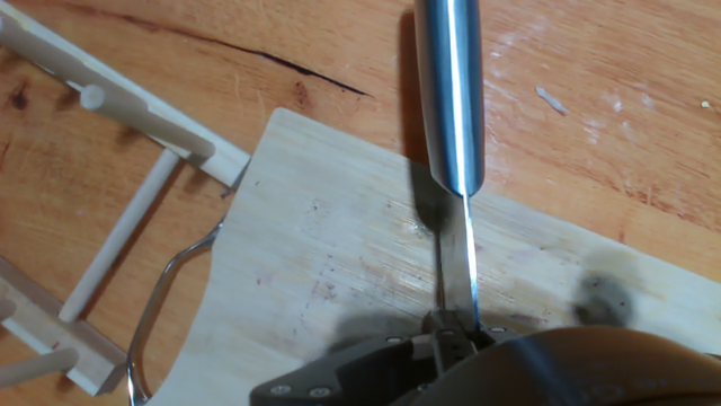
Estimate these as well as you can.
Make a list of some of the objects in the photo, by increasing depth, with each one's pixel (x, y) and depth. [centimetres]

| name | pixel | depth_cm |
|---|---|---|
| wooden cutting board | [326, 241] | 25.0 |
| wooden dish rack | [65, 343] | 25.8 |

